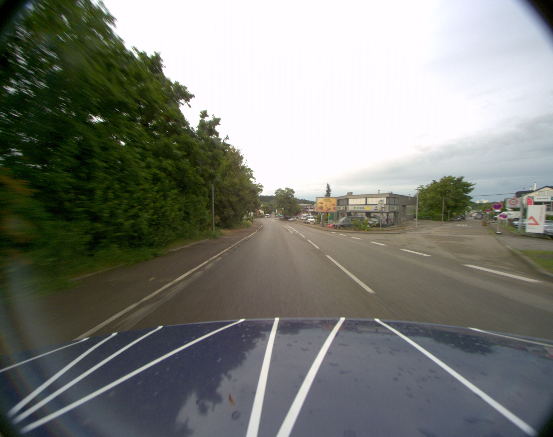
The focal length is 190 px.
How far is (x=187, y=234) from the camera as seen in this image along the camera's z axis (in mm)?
11036

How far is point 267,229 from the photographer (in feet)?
92.0

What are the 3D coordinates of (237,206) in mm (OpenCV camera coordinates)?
(-4601, -1636, 22166)

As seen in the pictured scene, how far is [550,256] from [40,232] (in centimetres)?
1534

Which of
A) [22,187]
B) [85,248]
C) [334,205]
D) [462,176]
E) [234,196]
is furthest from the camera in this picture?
[462,176]

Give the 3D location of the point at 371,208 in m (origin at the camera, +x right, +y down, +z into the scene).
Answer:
(18.23, -2.42, 37.56)

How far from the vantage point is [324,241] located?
12.8 meters

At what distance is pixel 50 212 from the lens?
5.05m

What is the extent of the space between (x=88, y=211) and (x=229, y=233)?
14.2m

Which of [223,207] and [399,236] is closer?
[399,236]

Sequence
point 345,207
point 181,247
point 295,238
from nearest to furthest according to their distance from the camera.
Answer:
point 181,247, point 295,238, point 345,207

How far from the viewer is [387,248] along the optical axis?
967 cm

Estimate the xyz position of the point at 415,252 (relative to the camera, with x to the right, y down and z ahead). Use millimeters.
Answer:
(5869, 1365, 8271)

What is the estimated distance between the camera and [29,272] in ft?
12.2

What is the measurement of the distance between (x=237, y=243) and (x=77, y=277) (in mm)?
7725

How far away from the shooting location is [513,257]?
7287 millimetres

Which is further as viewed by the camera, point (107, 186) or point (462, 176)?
point (462, 176)

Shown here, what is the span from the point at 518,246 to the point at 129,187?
58.4ft

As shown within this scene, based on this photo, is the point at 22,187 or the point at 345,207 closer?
the point at 22,187

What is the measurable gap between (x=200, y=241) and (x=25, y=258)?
27.3ft

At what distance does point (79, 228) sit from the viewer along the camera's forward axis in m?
4.98

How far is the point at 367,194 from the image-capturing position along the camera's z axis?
38.2 metres

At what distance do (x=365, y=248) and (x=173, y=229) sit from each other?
369 inches
